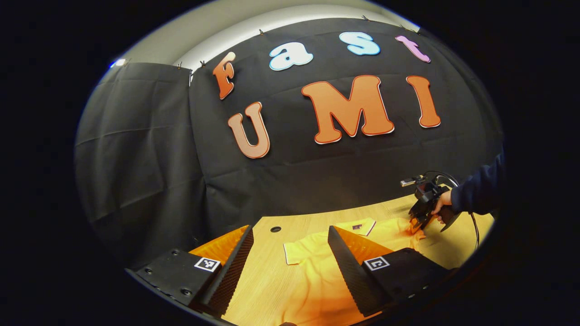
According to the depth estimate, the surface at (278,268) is 14.2 in from the camera.
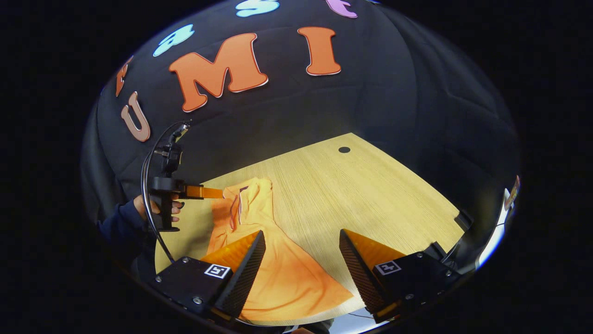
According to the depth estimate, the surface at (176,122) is 17.1 in from the camera.
